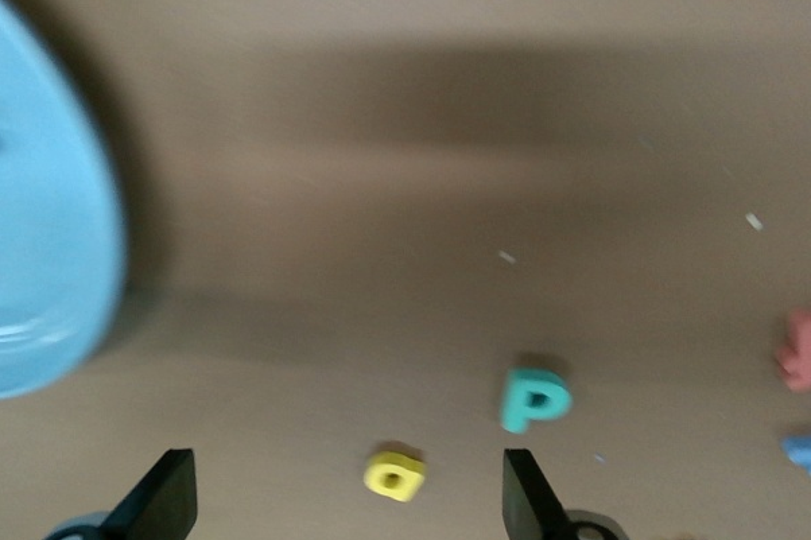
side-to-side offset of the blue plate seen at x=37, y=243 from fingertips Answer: About 5.1 in left.
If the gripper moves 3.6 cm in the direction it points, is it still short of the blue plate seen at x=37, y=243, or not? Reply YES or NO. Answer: YES
